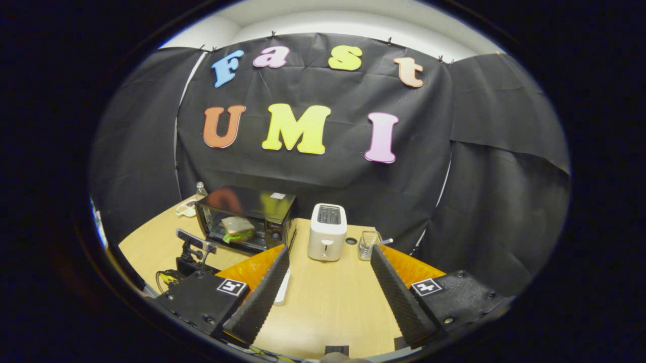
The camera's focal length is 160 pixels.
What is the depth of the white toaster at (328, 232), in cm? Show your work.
Real span ~ 11.6 cm
Edges: (310, 230), (345, 234)
Span in the image = sqrt((345 - 310)**2 + (234 - 230)**2) = 35 px
Depth = focal length * real span / span in the image = 160 * 11.6 / 35 = 53.0 cm
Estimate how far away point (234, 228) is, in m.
0.508
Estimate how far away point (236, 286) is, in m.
0.060
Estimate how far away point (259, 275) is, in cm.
8.5
